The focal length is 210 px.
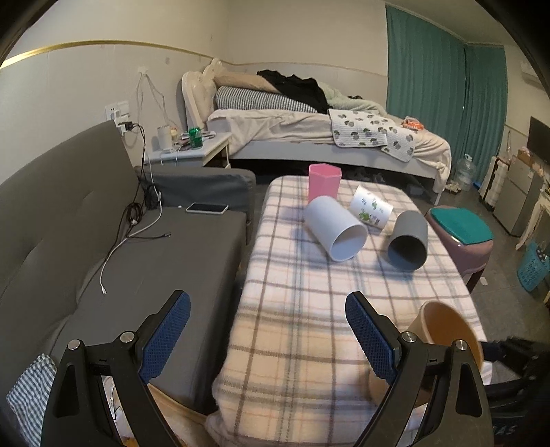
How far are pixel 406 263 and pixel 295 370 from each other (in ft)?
0.833

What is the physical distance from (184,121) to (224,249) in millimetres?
1235

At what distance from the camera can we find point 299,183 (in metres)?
0.550

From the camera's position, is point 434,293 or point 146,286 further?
point 146,286

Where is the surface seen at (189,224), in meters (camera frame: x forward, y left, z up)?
(0.751, 0.288, 0.044)

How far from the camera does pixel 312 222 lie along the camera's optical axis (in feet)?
1.133

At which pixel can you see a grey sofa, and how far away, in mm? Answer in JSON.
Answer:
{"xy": [138, 261], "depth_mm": 594}

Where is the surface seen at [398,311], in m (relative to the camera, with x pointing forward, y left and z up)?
(0.242, -0.184, -0.106)

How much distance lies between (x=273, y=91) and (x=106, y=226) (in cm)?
148.3

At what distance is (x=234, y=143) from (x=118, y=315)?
1313 millimetres

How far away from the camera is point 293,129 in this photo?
133.0cm

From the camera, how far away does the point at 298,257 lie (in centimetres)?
33.4

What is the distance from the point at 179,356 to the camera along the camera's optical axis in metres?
0.373

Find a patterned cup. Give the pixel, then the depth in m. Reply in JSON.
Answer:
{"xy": [371, 206], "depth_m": 0.365}

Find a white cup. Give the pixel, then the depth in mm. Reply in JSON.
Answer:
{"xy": [336, 229], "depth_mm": 292}

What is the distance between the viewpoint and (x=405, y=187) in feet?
5.327

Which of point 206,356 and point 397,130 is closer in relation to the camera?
point 206,356

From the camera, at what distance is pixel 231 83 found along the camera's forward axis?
1421 millimetres

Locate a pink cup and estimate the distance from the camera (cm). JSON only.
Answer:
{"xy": [322, 182], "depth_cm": 37.1}

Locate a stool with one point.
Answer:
(460, 230)

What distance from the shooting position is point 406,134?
46.56 inches

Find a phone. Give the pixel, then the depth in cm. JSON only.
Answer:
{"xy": [207, 208], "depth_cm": 82.4}
